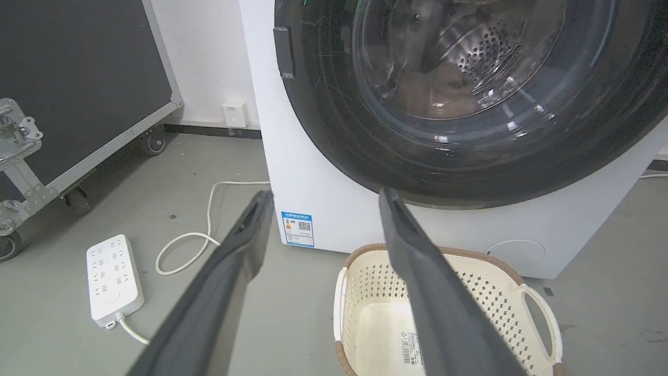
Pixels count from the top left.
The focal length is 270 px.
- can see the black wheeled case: YES.
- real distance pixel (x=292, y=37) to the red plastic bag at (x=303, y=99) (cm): Can't see any red plastic bag.
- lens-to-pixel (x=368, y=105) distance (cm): 41
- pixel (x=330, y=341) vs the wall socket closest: pixel (x=330, y=341)
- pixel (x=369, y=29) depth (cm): 35
